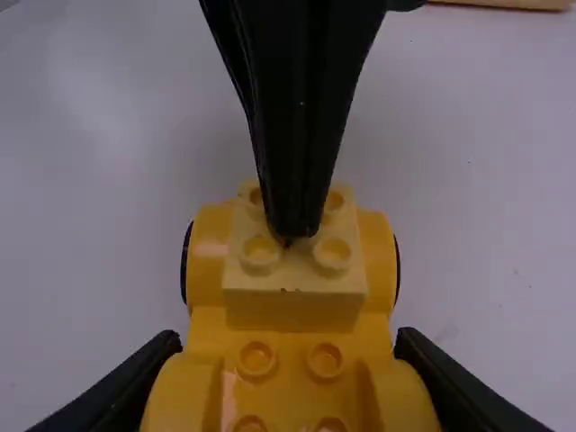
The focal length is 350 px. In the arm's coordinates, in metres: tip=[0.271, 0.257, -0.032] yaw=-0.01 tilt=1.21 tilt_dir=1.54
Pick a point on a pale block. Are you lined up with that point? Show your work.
Pale block: at (295, 304)
Where the gripper would land, going straight down: (291, 349)
Gap right in the image ≈ 0.000 m
Gap up in the image ≈ -0.001 m
Image right, in the arm's axes = (cos(yaw), sin(yaw)) = (cos(-0.01), sin(-0.01)) = (1.000, -0.010)
Image up, in the arm's axes = (-sin(yaw), cos(yaw)) = (0.010, 1.000)
Move = gap right × image right + gap up × image up = 0.000 × (1.000, -0.010) + (-0.001) × (0.010, 1.000) = (0.000, -0.001) m
Target = tip + move = (0.271, 0.257) + (0.000, -0.001) = (0.271, 0.256) m
Distance to move = √(0.000² + (-0.001)²) = 0.001 m
Lined up (within 0.02 m)? 0.001 < 0.02, so yes
